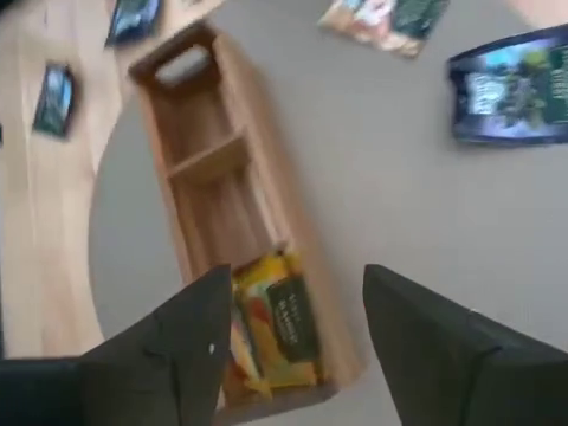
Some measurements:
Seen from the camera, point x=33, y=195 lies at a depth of 38.5 cm.
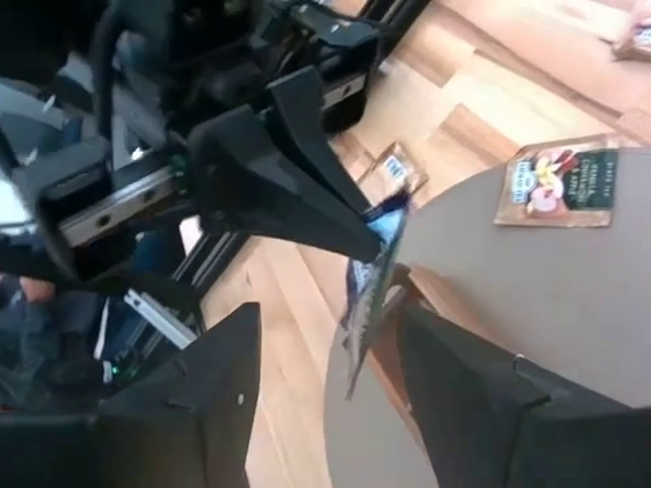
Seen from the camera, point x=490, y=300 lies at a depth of 34.8 cm.
